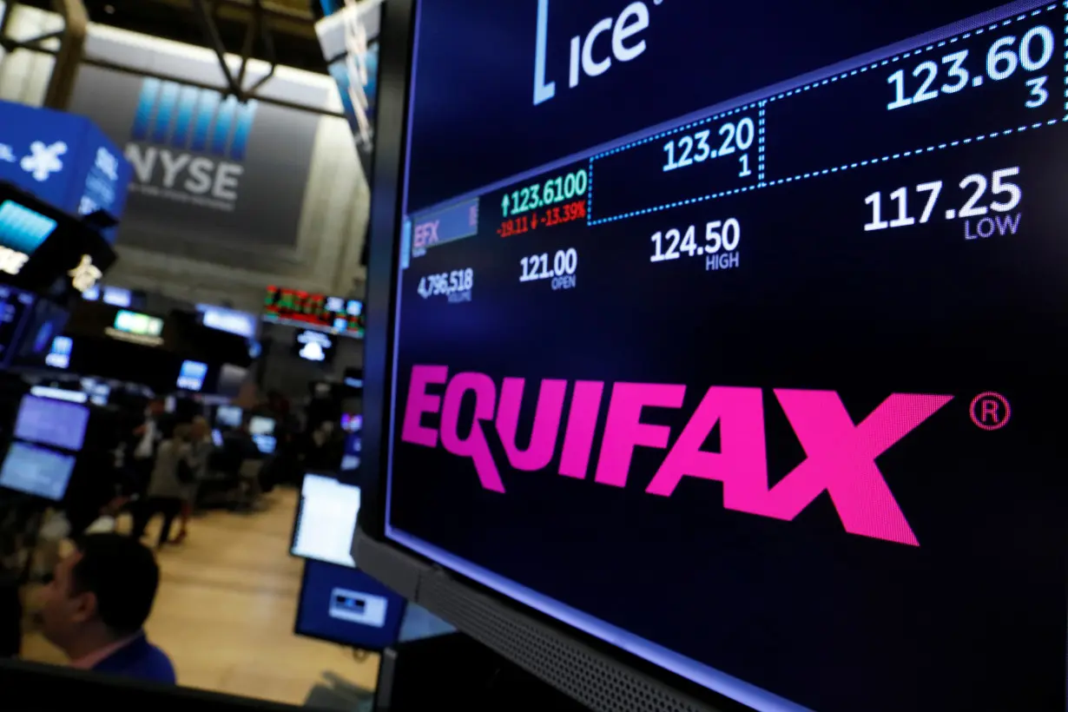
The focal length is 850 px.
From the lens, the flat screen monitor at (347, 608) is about 336 cm away.
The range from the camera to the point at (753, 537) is 150 cm.
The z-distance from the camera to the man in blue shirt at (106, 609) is 280 cm.
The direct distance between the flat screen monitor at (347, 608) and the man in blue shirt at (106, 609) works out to 89 cm.
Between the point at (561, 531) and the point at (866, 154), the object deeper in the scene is the point at (561, 531).
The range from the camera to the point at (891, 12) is 146 cm.
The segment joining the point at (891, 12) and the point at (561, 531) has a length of 114 cm.
